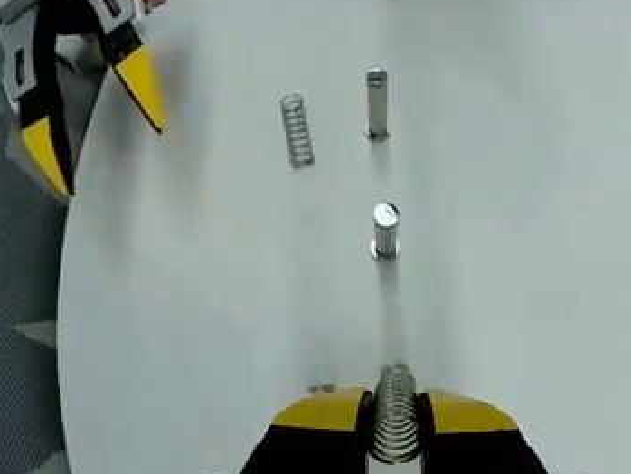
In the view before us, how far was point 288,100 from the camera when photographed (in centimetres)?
25.5

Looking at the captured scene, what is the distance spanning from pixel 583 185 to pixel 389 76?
0.16 meters

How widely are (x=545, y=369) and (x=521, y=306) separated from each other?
0.138ft

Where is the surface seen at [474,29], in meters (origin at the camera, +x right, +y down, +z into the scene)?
(0.127, -0.175, 0.267)

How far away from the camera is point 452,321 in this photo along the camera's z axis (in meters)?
0.20

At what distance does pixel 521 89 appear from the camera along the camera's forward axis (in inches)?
9.56

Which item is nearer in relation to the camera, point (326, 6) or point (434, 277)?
point (434, 277)

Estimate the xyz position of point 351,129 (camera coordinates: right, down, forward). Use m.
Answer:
(0.023, -0.073, 0.252)

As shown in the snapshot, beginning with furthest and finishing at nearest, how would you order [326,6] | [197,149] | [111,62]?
[326,6] → [197,149] → [111,62]

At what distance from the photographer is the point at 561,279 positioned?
199mm

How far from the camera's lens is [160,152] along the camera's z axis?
10.74 inches

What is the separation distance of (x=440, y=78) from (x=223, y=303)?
0.22m

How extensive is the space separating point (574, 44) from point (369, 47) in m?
0.19

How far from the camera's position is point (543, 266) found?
20.3cm

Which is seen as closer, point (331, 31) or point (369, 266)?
point (369, 266)

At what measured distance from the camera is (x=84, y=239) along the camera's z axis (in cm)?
26.3

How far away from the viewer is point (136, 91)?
0.589ft

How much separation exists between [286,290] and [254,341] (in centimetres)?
3.6

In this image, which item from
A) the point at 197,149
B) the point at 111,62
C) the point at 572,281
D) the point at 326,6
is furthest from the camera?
the point at 326,6

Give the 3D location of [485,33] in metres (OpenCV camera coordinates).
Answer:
(0.136, -0.172, 0.264)

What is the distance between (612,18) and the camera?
0.838 ft

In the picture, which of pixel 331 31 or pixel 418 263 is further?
pixel 331 31

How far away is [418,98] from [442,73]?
0.03 meters
